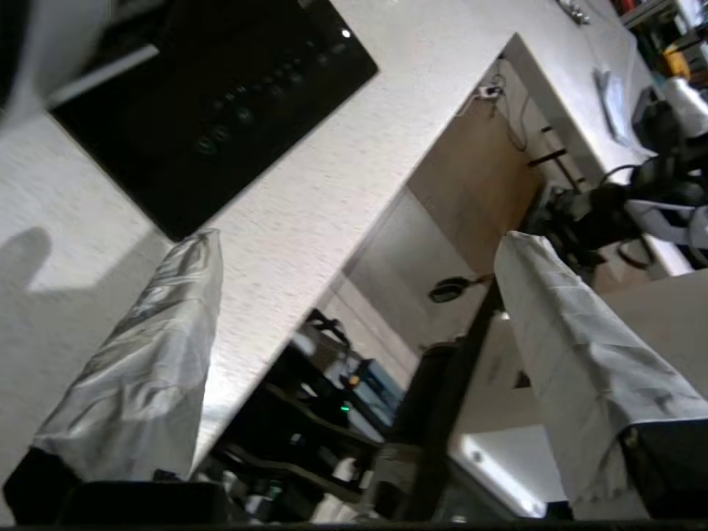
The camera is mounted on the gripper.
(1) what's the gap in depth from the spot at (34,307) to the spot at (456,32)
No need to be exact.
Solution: 37 cm.
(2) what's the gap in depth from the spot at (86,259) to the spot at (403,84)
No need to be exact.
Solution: 24 cm.
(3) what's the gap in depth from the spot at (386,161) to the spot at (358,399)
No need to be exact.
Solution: 60 cm.
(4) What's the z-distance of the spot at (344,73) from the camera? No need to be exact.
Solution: 46 cm.
